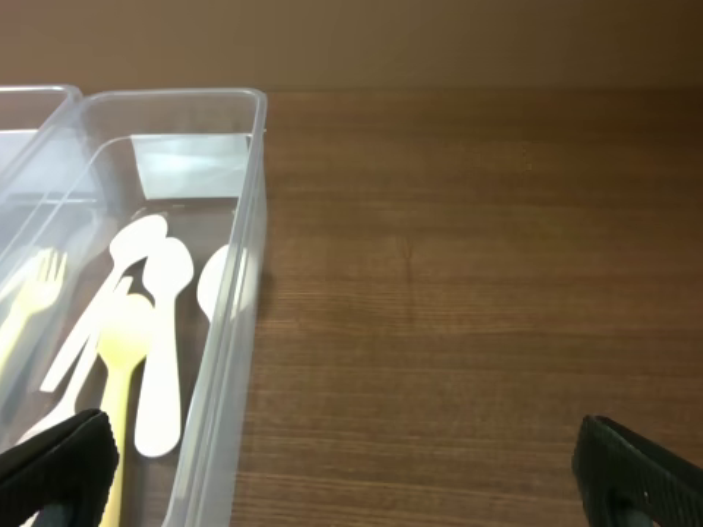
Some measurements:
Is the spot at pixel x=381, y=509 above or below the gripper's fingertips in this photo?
The spot at pixel x=381, y=509 appears below the gripper's fingertips in the photo.
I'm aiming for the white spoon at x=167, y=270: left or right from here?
From what I can see, left.
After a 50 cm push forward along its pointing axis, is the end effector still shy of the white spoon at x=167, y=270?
No
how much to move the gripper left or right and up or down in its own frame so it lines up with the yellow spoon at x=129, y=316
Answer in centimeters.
It's 13.5 cm to the left and 8.3 cm down in the gripper's frame.
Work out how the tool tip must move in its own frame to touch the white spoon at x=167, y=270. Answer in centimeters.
The fingertips will meet the white spoon at x=167, y=270 after a gripper-frame move of 12.3 cm to the left, 7.0 cm down and 22.2 cm forward.
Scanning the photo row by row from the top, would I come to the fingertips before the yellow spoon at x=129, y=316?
No.
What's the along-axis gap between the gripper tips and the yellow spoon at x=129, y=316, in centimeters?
18.2 cm forward.
